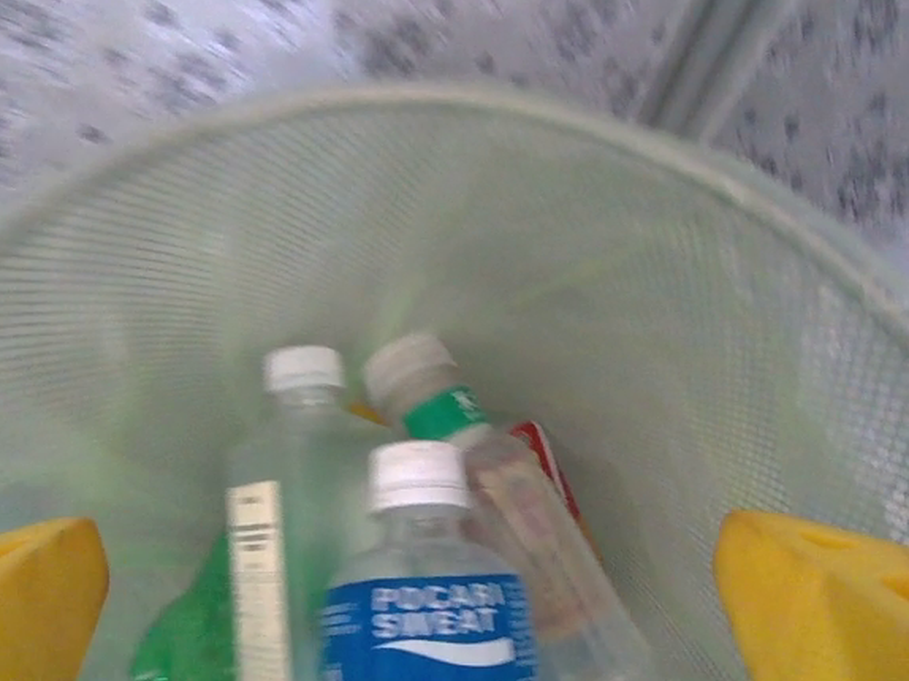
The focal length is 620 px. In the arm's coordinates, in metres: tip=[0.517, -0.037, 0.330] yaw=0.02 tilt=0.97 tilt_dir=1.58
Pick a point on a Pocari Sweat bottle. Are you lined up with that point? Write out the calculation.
Pocari Sweat bottle: pixel (425, 612)
Where the gripper would land if lowered vertically: (408, 602)
Gap right in the image ≈ 0.005 m
Gap up in the image ≈ -0.002 m
Image right, in the arm's axes = (cos(yaw), sin(yaw)) = (cos(0.02), sin(0.02)) = (1.000, 0.020)
Image up, in the arm's axes = (-sin(yaw), cos(yaw)) = (-0.020, 1.000)
Move = gap right · image right + gap up · image up = 0.005 · (1.000, 0.020) + (-0.002) · (-0.020, 1.000) = (0.005, -0.002) m
New position = tip + move = (0.517, -0.037) + (0.005, -0.002) = (0.522, -0.039) m
Length of the move = √(0.005² + (-0.002)²) = 0.005 m
Lined up (within 0.02 m)? 0.005 < 0.02, so yes
